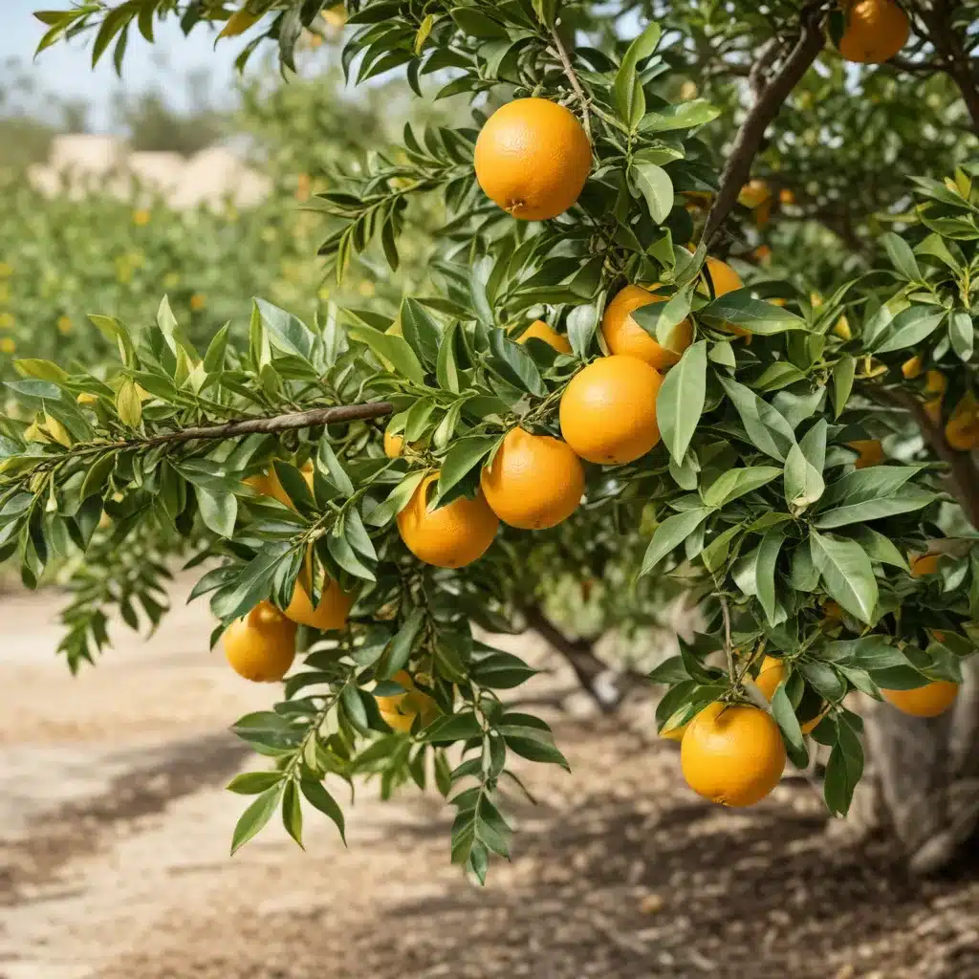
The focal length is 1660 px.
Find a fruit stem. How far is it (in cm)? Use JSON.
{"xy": [573, 79], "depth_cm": 109.1}
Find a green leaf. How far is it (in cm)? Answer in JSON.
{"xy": [683, 400], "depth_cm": 100.3}
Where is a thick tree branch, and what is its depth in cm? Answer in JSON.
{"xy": [277, 423], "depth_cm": 119.1}
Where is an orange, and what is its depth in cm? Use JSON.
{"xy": [533, 159], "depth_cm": 104.4}
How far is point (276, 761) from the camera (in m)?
1.278
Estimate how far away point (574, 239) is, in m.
1.152
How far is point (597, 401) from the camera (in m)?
1.031
